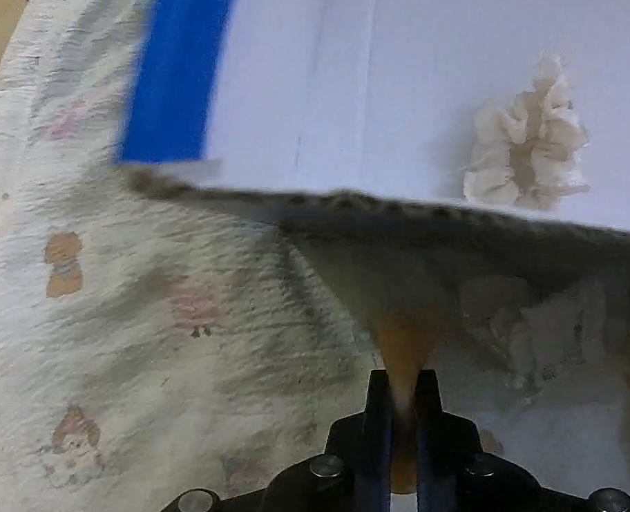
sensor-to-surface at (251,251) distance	14.3 cm
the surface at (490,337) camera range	13.0 cm
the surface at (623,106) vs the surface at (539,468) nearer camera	The surface at (539,468)
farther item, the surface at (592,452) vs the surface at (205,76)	The surface at (592,452)
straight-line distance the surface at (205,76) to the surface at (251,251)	9.9 cm
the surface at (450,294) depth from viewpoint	13.8 cm
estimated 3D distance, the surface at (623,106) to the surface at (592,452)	14.8 cm
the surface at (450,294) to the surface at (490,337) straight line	2.0 cm
